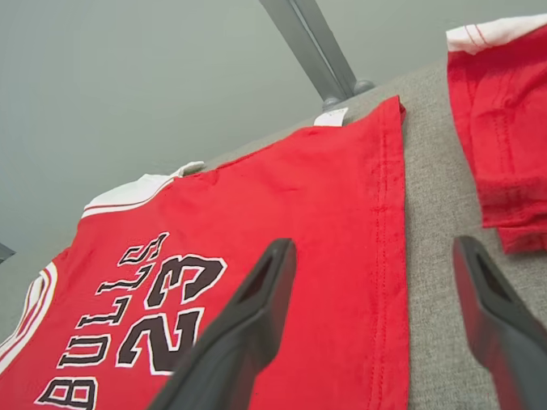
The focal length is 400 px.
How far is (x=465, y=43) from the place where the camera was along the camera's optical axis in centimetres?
20.6

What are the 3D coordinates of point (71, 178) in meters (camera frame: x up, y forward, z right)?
(0.054, 0.912, -0.402)

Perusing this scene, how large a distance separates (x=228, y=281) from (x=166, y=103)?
1.809 ft

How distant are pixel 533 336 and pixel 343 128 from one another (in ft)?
0.93

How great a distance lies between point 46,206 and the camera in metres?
0.98

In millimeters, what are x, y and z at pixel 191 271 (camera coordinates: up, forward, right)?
(-49, 312, -58)

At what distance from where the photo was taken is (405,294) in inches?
7.75

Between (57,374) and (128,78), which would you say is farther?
(128,78)

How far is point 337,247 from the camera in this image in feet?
0.80

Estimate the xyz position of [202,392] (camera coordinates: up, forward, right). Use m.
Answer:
(-0.031, 0.069, -0.011)

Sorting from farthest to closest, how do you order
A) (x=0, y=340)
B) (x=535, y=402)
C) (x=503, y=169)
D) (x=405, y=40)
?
1. (x=405, y=40)
2. (x=0, y=340)
3. (x=503, y=169)
4. (x=535, y=402)

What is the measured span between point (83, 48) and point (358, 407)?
0.72 metres

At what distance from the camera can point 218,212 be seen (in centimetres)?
35.3

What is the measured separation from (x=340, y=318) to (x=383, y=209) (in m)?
0.07

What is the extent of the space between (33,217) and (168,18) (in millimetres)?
608

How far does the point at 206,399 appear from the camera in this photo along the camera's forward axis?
0.224 feet

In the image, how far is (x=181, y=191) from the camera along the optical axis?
0.41 metres

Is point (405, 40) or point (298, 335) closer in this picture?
point (298, 335)

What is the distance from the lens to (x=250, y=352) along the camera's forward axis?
0.08 m

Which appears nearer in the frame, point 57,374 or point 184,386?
point 184,386

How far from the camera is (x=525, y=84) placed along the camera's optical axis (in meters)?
0.18

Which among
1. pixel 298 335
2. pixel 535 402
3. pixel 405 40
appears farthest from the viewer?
pixel 405 40

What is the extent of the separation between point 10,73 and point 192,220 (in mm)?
585
